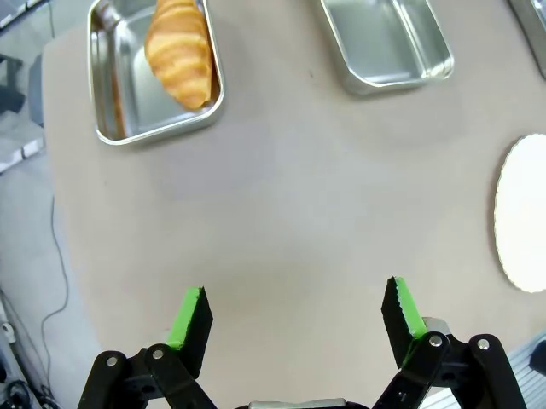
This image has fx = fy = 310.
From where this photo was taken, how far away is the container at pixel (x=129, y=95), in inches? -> 11.7 in from the camera.
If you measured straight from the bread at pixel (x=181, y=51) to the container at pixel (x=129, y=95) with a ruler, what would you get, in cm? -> It comes to 9.5 cm.
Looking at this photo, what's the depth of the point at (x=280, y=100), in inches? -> About 12.2 in from the camera.
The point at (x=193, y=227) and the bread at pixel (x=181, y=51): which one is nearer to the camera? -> That would be the bread at pixel (x=181, y=51).
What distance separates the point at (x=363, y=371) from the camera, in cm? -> The camera is 32.4 cm from the point at (x=363, y=371).
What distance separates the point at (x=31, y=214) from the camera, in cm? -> The point at (x=31, y=214) sits about 116.5 cm away.
